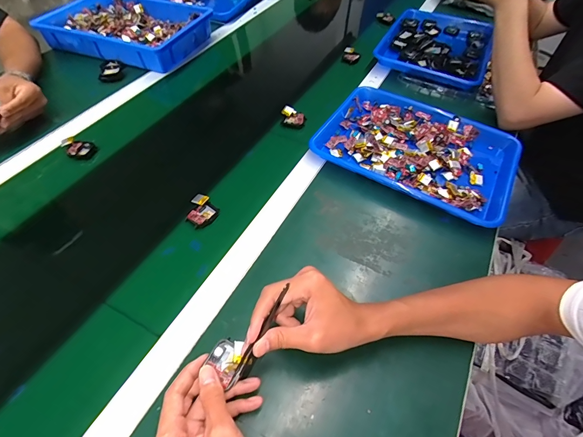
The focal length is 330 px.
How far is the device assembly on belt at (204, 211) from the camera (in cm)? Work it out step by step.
Edges: (209, 197), (188, 221)
True size ≈ 5.0 cm
Apparent size = √((209 - 188)² + (221 - 197)²) = 32 px
Depth = focal length × true size / apparent size = 330 × 5.0 / 32 = 51.6 cm
